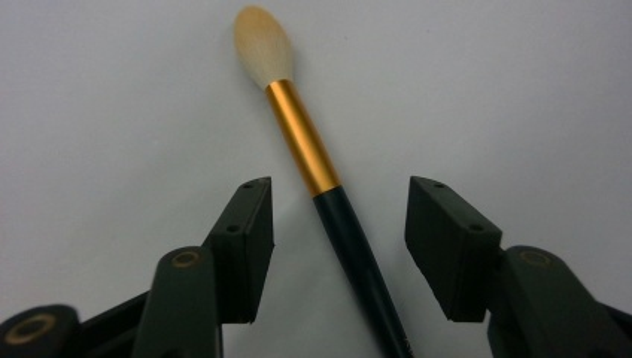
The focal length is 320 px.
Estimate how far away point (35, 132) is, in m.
0.136
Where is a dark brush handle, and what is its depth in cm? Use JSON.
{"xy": [343, 228], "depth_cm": 11.9}
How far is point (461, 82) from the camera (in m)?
0.134
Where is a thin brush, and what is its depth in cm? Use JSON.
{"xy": [261, 41], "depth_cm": 12.7}
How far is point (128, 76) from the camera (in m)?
0.139
